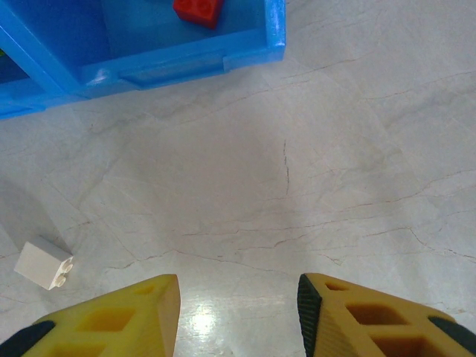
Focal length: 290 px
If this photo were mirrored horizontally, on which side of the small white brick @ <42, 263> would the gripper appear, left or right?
left
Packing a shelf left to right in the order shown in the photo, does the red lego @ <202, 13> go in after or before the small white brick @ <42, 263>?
after
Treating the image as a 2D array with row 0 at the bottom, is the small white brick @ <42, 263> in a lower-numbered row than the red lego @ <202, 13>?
yes
